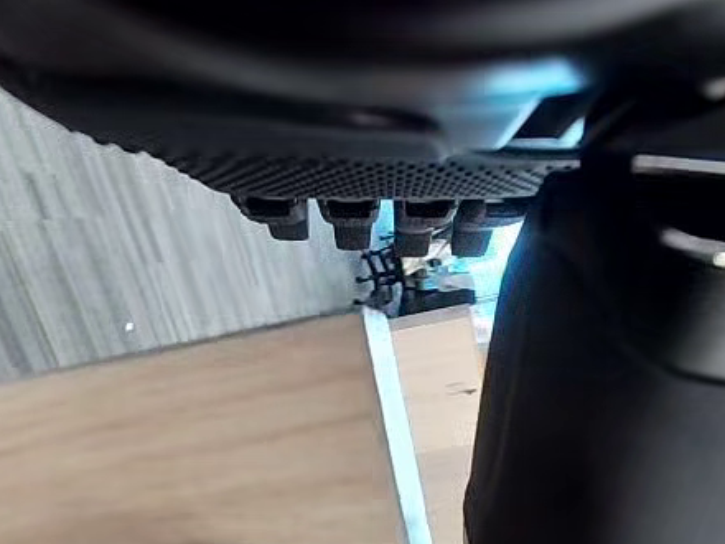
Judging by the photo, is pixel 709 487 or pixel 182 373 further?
pixel 182 373

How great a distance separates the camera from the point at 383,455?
0.075 m

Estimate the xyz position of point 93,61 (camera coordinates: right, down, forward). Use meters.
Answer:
(-0.025, -0.020, 0.050)

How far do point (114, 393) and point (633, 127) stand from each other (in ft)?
0.218

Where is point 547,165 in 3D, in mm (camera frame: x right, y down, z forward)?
(25, -14, 66)

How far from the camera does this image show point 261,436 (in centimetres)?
6.4

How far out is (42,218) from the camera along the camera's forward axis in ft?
3.628

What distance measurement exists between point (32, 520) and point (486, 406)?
63 mm

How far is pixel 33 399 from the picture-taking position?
6.3 cm

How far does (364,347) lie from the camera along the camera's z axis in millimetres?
65

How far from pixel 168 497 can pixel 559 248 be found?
5.7cm

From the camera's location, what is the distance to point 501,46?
0.149 feet

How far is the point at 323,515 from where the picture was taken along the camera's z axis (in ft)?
0.209

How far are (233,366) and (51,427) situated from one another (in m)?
0.024

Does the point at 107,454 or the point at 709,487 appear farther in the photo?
the point at 107,454

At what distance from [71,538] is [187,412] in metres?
0.024

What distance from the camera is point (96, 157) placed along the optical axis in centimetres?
132.0

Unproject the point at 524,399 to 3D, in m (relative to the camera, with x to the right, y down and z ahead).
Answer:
(0.017, 0.014, 0.050)

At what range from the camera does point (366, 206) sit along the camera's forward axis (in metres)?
0.121
